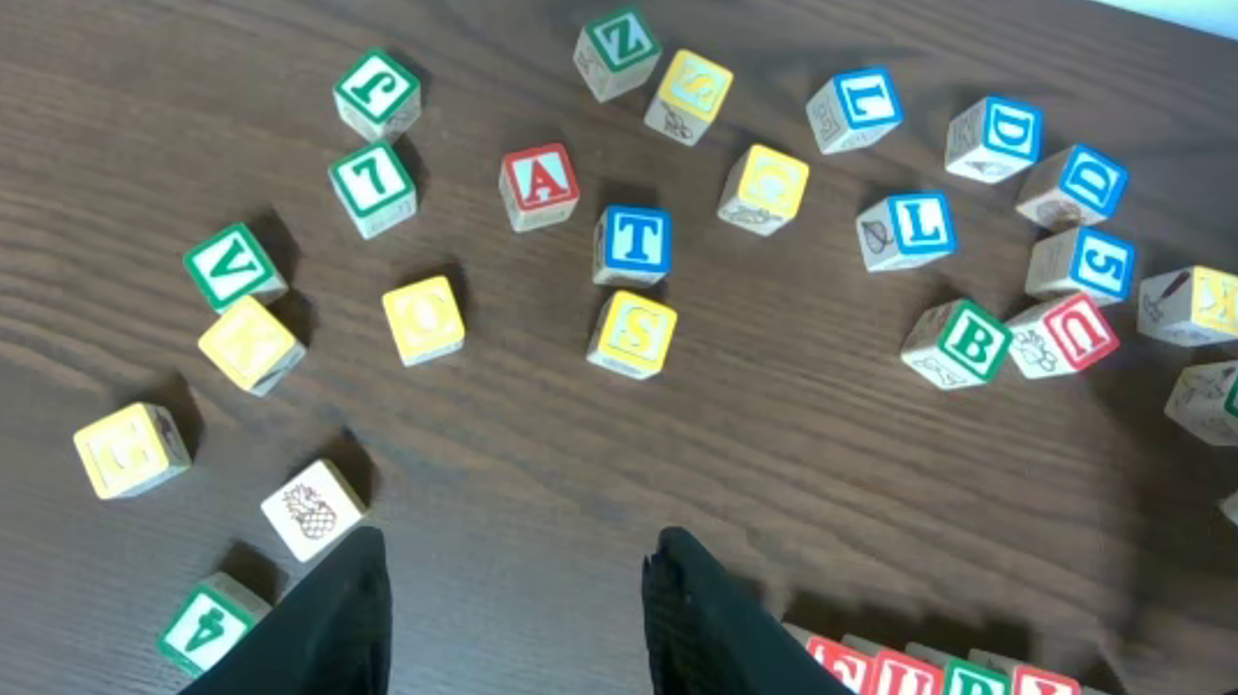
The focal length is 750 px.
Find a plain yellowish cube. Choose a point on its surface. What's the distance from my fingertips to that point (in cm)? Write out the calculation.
Where the fingertips would meet: at (503, 571), depth ≈ 9.5 cm
Plain yellowish cube: at (245, 342), depth ≈ 31.7 cm
Forward = object depth - fingertip depth = 31.7 - 9.5 = 22.2 cm
Right of the fingertips ≈ -11.1 cm
Down from the fingertips ≈ -1.8 cm
Total distance = sqrt(forward^2 + right^2 + down^2) = sqrt(22.2^2 + (-11.1)^2 + (-1.8)^2) = 24.9 cm
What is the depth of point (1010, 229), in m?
0.395
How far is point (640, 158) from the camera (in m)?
0.384
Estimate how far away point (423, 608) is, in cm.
33.0
